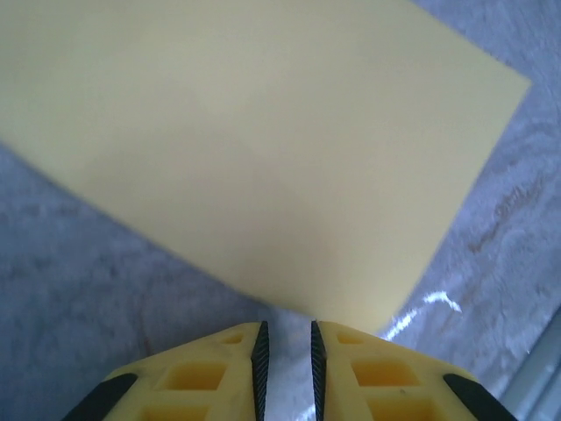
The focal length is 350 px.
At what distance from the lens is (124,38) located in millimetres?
75

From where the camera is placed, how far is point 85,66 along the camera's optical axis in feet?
0.235

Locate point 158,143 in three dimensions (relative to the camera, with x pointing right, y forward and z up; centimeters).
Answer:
(-3.0, 8.0, 1.6)

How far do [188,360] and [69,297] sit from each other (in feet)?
0.094

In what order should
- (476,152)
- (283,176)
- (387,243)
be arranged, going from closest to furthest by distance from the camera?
(283,176) → (387,243) → (476,152)

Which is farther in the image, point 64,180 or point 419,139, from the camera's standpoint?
point 419,139

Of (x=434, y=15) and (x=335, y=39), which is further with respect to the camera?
(x=434, y=15)

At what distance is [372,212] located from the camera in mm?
118

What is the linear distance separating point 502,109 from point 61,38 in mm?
177

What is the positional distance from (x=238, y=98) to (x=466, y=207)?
113mm

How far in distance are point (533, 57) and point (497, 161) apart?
0.065 m

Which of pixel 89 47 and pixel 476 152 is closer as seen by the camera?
pixel 89 47

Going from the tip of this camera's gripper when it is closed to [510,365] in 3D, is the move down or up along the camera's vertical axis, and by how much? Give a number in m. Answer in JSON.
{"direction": "down", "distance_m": 0.045}

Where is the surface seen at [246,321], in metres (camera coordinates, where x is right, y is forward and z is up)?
(-0.010, 0.094, -0.030)

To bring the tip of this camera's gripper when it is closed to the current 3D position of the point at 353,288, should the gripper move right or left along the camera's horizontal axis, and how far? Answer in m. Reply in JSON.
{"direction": "right", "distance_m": 0.022}

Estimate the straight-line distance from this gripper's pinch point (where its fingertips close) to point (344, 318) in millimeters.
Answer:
27

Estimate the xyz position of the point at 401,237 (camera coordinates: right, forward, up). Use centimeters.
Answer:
(4.3, 12.7, -1.0)

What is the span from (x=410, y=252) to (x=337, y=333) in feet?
0.205

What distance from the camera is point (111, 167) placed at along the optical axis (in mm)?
75

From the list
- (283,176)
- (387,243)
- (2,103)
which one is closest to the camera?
(2,103)

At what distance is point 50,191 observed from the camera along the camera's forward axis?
0.228 ft

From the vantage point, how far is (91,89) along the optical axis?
0.073 m

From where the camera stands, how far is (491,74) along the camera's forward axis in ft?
0.514

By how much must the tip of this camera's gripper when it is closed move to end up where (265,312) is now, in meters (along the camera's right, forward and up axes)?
(-0.007, 0.004, 0.006)

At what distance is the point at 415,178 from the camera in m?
0.131

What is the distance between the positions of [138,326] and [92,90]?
53 millimetres

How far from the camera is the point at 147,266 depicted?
8.0 centimetres
